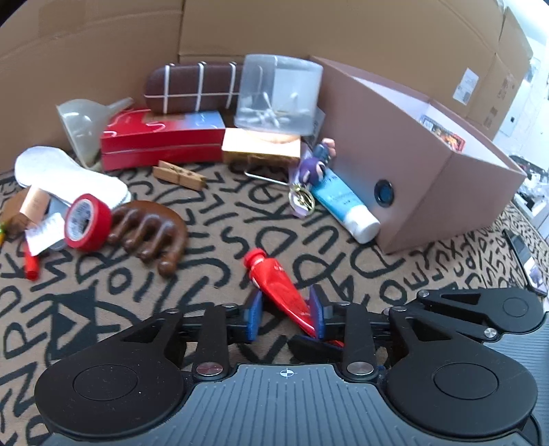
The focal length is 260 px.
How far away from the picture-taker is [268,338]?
15.7cm

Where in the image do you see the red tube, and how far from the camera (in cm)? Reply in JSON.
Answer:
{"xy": [278, 285], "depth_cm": 16.2}

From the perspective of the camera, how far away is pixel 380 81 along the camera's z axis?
367mm

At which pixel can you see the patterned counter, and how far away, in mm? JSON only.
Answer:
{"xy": [213, 240], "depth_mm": 207}

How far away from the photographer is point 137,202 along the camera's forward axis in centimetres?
19.7

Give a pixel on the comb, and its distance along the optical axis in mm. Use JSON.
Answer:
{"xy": [155, 210], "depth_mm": 195}

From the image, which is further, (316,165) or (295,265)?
(316,165)

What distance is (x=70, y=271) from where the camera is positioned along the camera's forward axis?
156 millimetres

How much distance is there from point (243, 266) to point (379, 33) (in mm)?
404

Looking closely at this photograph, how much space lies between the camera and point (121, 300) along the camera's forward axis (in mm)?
152

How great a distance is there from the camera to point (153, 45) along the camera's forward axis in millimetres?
223

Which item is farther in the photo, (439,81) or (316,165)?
(439,81)

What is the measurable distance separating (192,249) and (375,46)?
15.95 inches

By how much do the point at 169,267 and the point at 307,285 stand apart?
104mm

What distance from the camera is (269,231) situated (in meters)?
0.228

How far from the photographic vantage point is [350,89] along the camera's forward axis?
24.2cm

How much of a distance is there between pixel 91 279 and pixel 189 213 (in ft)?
0.351

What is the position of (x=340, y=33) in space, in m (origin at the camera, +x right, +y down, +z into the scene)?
(0.083, -0.294, 0.287)

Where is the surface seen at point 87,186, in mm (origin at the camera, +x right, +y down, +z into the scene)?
(-203, -48, 204)

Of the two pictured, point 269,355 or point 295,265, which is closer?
point 269,355

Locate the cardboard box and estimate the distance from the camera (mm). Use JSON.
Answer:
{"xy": [422, 165], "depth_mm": 180}
